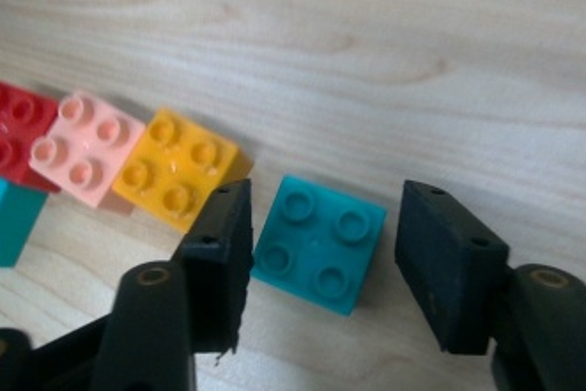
the small teal plastic block near (319, 245) real width: 1.2 inches
camera range to the yellow plastic block near (179, 170): 4.7 inches
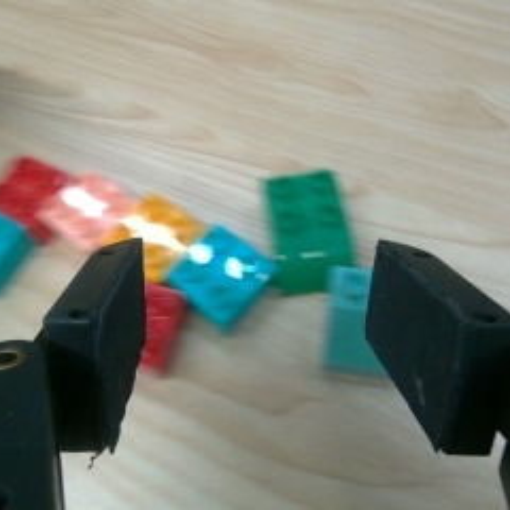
one of the bricks real width: 1.3 inches
camera range to the bricks: 7.3 inches
